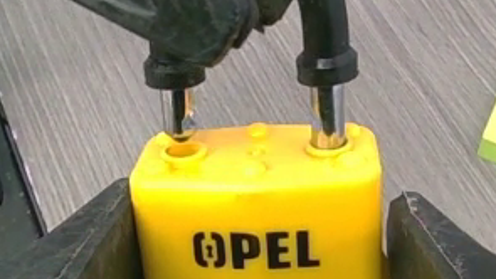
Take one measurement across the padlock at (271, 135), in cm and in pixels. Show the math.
Actual size ≈ 4.0 cm
Endpoints: (145, 148), (361, 127)
Size in pixels = √((361 − 145)² + (148 − 127)²) = 217 px
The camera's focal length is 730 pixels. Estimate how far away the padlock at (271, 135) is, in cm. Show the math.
Distance = focal length × actual size ÷ size in pixels = 730 × 4.0 ÷ 217 = 13.5 cm
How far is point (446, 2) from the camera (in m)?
0.448
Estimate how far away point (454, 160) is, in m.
0.402
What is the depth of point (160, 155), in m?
0.133
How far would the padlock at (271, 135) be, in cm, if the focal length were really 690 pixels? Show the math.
Distance = focal length × actual size ÷ size in pixels = 690 × 4.0 ÷ 217 = 12.7 cm
